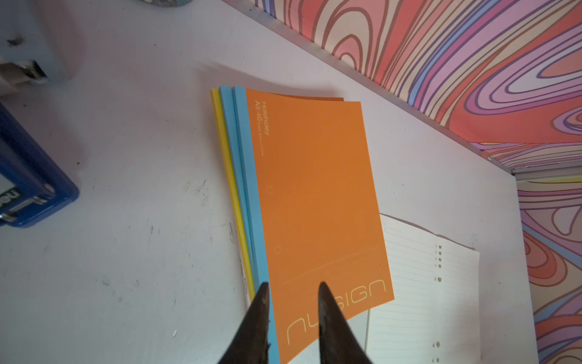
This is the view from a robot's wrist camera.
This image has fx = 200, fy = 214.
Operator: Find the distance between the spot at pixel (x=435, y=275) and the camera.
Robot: Somewhere near 32.2 centimeters.
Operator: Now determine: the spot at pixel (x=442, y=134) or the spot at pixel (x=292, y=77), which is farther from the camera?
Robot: the spot at pixel (x=442, y=134)
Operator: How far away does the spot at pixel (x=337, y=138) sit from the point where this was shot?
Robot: Maybe 22.8 centimeters.
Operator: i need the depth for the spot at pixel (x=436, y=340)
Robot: I'd say 30.3 centimeters.
